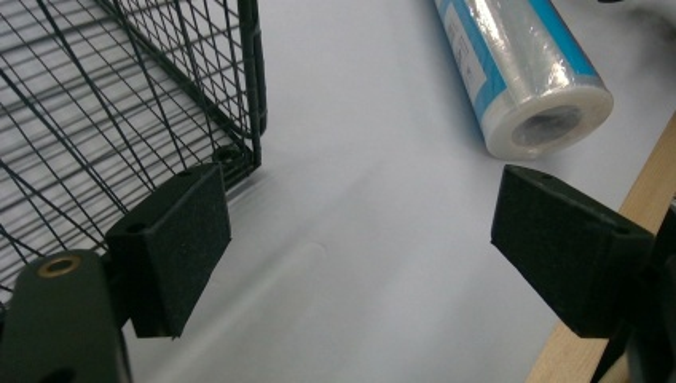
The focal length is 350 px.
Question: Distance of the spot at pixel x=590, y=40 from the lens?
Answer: Depth: 28.5 cm.

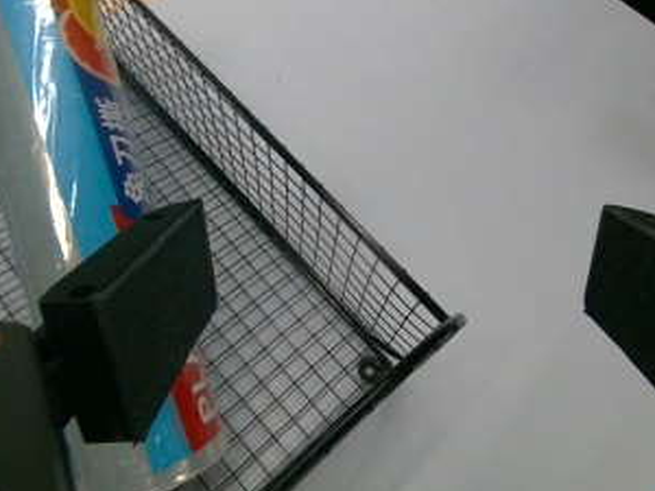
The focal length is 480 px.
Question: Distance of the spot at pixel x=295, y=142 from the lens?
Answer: Depth: 33.9 cm.

